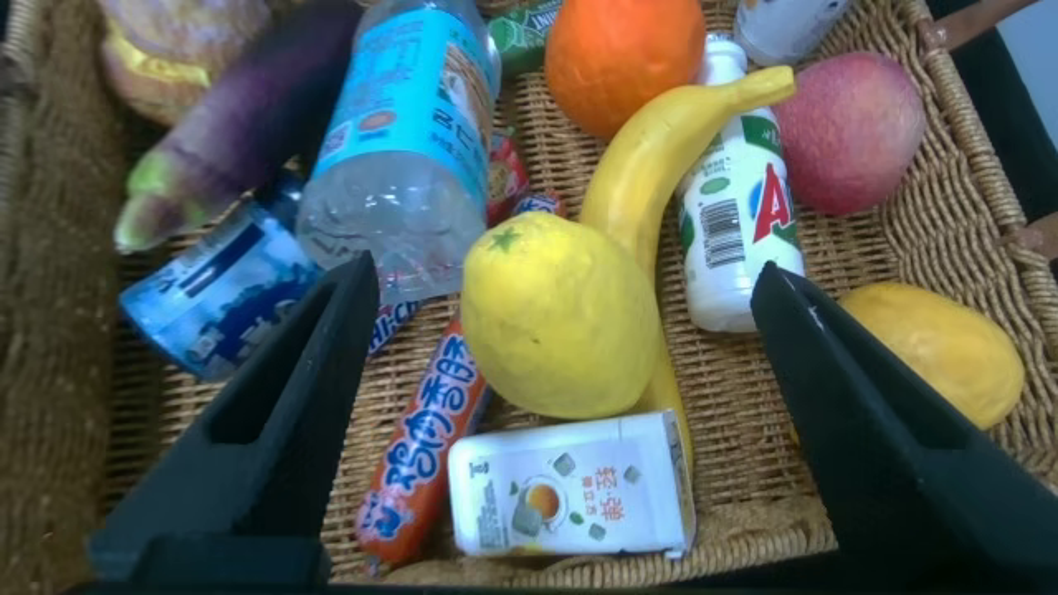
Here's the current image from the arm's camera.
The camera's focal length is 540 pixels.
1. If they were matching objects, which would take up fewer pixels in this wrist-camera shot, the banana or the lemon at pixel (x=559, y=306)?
The banana.
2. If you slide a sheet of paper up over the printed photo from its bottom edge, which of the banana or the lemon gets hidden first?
The lemon.
